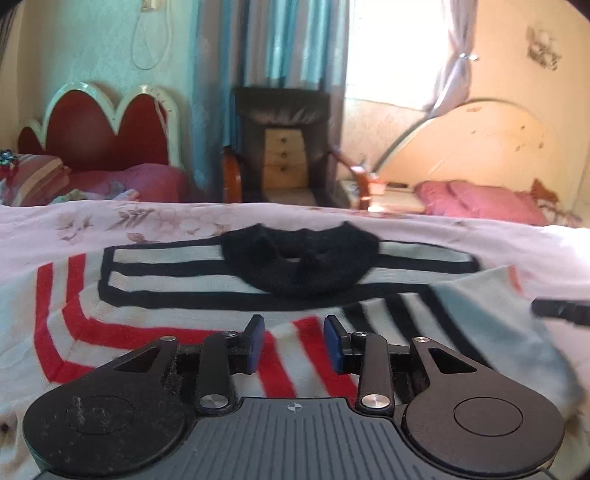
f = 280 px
Estimate the distance between the camera and point (316, 316). Use a full sentence. Point (316, 316) lies at roughly 0.6 ft from the camera.
Estimate the distance between the camera and point (456, 324). Use a full sentence. Point (456, 324) lies at roughly 0.6 ft from the camera.
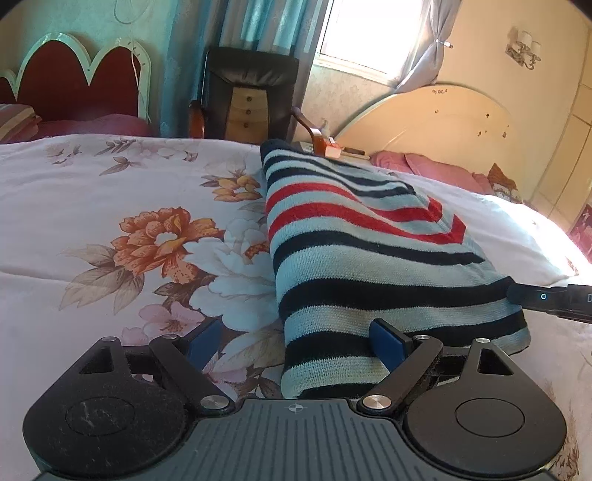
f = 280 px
Estimate the distance between the camera and point (123, 315). Use a full sentence. Point (123, 315) lies at roughly 0.5 ft from the camera.
Estimate the distance between the camera and point (325, 83). Use a full sentence. Point (325, 83) lies at roughly 4.5 ft from the camera.
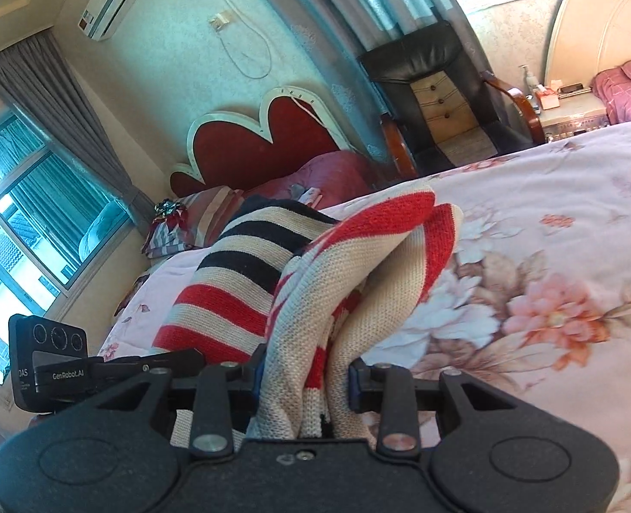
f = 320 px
Estimate the distance between the camera and point (437, 340). Use a full sentence. Point (437, 340) lies at roughly 0.9 ft from the camera.
Estimate the distance between the camera and point (445, 196). Use a full sentence. Point (445, 196) lies at roughly 1.4 ft from the camera.
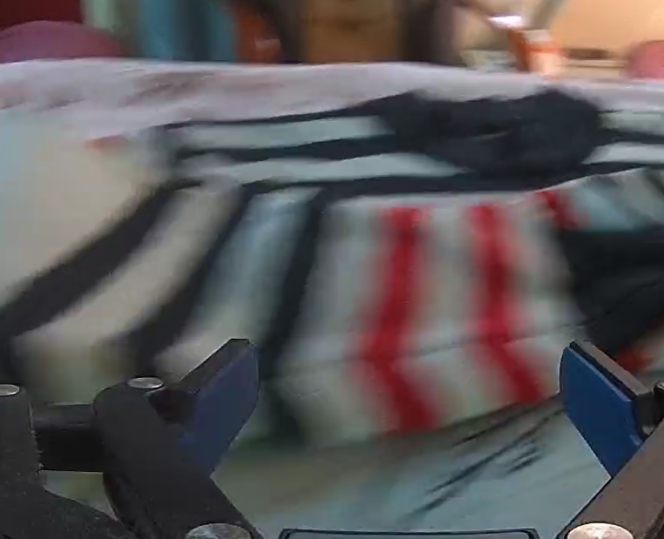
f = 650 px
Estimate the distance between the camera and point (103, 64). Use a full sentence. Point (103, 64) lies at roughly 1.5 ft from the camera.
Estimate the distance between the camera and point (306, 418). Use a full sentence. Point (306, 418) lies at roughly 0.7 ft from the camera.
